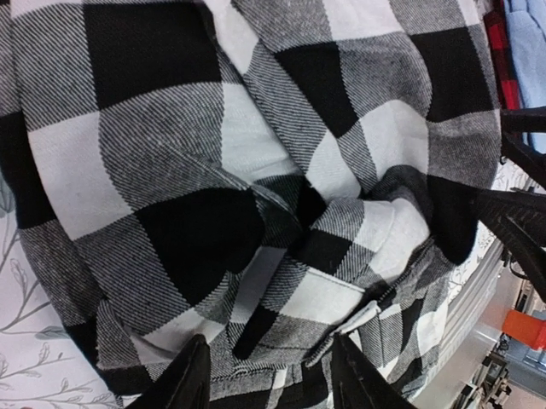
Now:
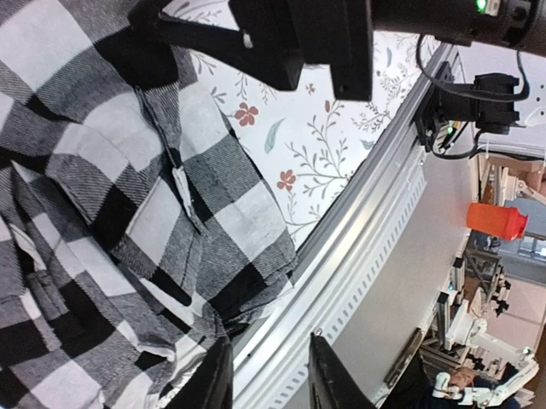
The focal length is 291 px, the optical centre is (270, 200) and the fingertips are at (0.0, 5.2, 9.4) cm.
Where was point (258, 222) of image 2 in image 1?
[436, 328]
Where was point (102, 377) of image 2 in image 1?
out of view
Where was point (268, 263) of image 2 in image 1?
[428, 358]
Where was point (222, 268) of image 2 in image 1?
[403, 359]
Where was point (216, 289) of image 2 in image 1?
[397, 375]
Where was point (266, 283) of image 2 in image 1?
[422, 372]
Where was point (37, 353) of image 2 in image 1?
out of view
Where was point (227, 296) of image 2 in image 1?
[400, 382]
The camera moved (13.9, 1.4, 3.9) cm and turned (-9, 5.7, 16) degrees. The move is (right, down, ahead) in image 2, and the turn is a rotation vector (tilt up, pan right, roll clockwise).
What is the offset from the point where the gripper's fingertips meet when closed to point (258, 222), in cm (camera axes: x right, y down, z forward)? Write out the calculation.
Same point in image 1: (436, 328)
Lens distortion: too large to triangulate
Estimated depth ≈ 18.0 cm
Right of the camera = (x - centre x) · depth / focal length = (258 - 270) · 18.0 / 291 = -0.7 cm
Down from the camera = (y - centre y) · depth / focal length = (222 - 200) · 18.0 / 291 = 1.4 cm
From the fingertips = (right, down, depth) - fingertips = (-0.7, 1.4, 18.0) - (0.0, 5.2, 9.4) = (-0.7, -3.8, 8.6) cm
Between the fingers? no
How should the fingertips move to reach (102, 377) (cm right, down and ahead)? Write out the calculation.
Same point in image 1: out of view, so can't triangulate
Estimated depth ≈ 13.5 cm
Right of the camera ≈ -10.2 cm
Down from the camera ≈ 10.8 cm
From the fingertips = (right, down, depth) - fingertips = (-10.2, 10.8, 13.5) - (0.0, 5.2, 9.4) = (-10.2, 5.6, 4.1) cm
Between the fingers? no
